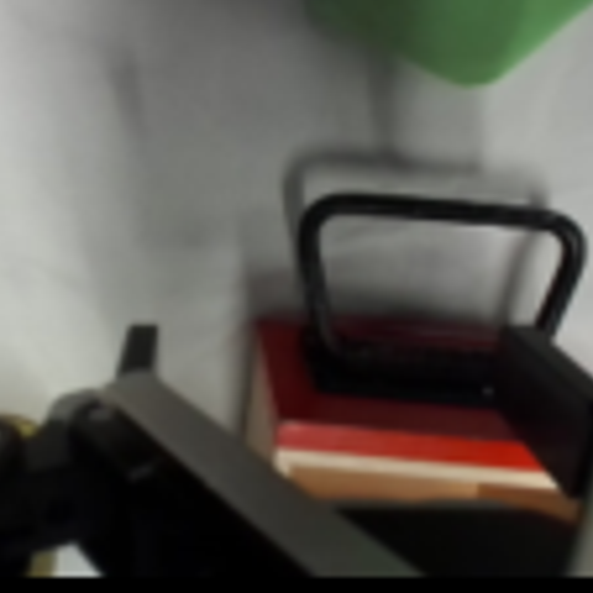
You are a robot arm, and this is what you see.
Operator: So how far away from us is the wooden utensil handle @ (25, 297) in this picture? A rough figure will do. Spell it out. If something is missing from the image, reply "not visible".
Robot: not visible
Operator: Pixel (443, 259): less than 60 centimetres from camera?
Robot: Yes
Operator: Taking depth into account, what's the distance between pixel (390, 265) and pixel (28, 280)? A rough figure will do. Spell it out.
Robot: Fifteen centimetres
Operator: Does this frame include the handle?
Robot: Yes
